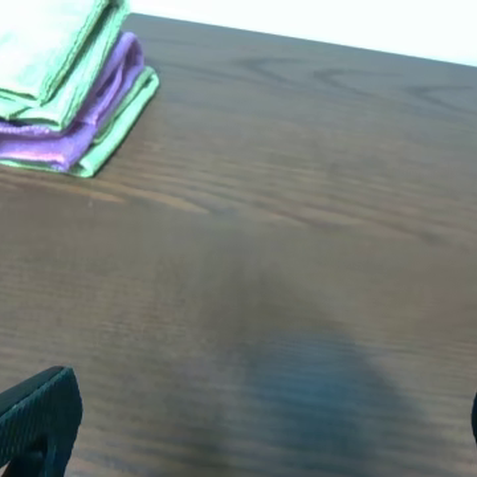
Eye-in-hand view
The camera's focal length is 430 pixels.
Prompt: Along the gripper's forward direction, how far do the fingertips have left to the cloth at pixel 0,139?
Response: Along the tool axis, the cloth at pixel 0,139 sits beyond the tool tip by 22.3 centimeters.

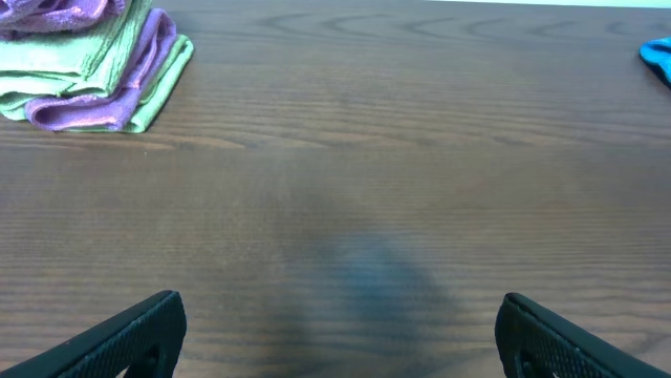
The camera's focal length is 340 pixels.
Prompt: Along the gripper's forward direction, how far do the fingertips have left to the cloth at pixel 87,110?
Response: Along the tool axis, the cloth at pixel 87,110 sits beyond the tool tip by 20.8 centimeters.

